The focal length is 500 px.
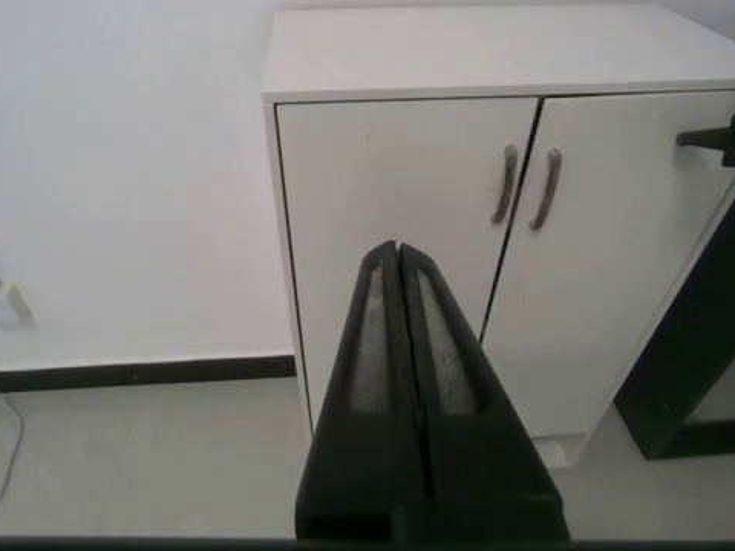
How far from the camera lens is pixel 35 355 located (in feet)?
2.967

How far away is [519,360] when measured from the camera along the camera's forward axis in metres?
0.648

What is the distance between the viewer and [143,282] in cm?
81.1

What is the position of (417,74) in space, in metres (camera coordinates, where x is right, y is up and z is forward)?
(0.039, 0.163, 0.412)

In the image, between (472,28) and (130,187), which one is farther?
(130,187)

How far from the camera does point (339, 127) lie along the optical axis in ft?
1.318

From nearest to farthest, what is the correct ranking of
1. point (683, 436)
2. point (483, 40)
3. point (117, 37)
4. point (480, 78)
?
point (480, 78), point (483, 40), point (117, 37), point (683, 436)

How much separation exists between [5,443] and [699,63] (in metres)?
1.146

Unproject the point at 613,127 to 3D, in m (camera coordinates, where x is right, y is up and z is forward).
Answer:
(0.209, 0.126, 0.437)

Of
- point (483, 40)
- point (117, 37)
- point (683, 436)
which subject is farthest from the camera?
point (683, 436)

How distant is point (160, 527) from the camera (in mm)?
783

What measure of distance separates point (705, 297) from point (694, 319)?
0.039 meters

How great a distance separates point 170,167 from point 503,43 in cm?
45.1

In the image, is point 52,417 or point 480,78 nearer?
point 480,78

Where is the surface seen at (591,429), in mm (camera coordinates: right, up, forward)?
(342, -236, 775)

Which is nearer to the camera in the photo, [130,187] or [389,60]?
[389,60]

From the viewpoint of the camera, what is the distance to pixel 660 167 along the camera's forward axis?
47.1 cm

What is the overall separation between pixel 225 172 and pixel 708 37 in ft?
1.874

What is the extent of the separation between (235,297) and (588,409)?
58.4 centimetres

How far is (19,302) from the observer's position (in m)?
0.809

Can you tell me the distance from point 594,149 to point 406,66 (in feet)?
0.593

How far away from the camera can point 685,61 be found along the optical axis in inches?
17.53

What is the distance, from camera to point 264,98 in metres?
0.376
